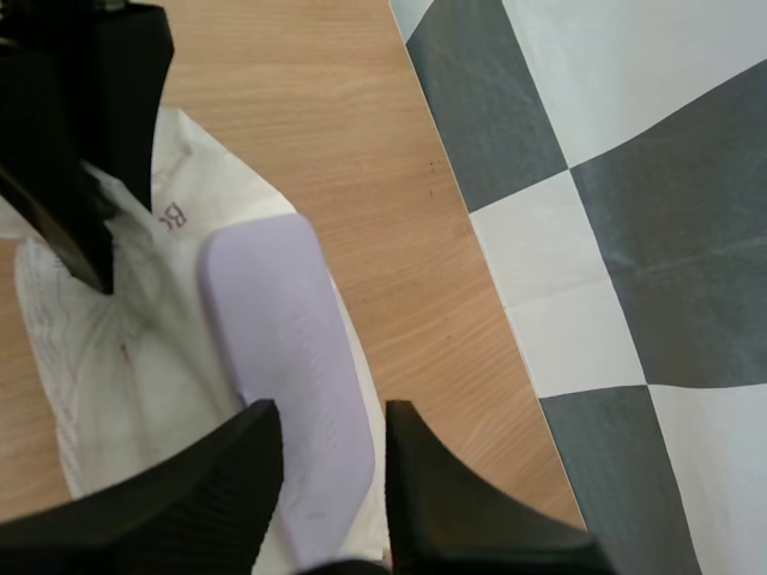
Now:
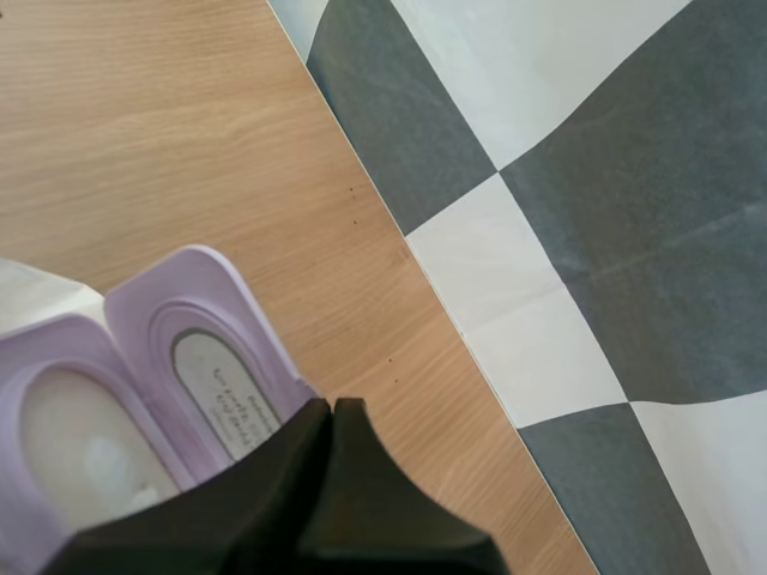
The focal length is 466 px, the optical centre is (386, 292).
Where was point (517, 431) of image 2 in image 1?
[538, 400]
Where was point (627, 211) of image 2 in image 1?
[682, 219]
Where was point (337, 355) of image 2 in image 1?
[405, 305]
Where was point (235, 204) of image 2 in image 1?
[338, 158]
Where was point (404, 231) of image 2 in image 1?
[469, 209]
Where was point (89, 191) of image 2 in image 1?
[226, 125]
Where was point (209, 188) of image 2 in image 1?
[318, 141]
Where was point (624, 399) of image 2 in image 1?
[644, 382]
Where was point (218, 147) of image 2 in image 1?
[329, 106]
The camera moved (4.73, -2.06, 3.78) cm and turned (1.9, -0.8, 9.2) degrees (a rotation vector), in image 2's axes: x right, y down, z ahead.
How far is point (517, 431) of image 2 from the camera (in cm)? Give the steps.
Match in image 1: (538, 400)
Lens distortion: small
Without the rotation = (538, 400) rotated by (-1.9, 0.8, -9.2) degrees = (563, 390)
Shift in x = 563 - 517 = 46 px
Pixels from centre = 563 - 386 = 177 px
Depth = (focal length * move right - pixels from centre * move ahead) / shift = (466 * 4.73 - 177 * 3.78) / 46 = (2204.18 - 669.06) / 46 = 1535.12 / 46 = 33.4 cm
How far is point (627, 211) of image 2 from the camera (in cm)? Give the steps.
Match in image 1: (682, 219)
Lens distortion: small
Without the rotation = (682, 219) rotated by (-1.9, 0.8, -9.2) degrees = (675, 187)
Shift in x = 675 - 627 = 48 px
Pixels from centre = 675 - 386 = 289 px
Depth = (focal length * move right - pixels from centre * move ahead) / shift = (466 * 4.73 - 289 * 3.78) / 48 = (2204.18 - 1092.42) / 48 = 1111.76 / 48 = 23.2 cm
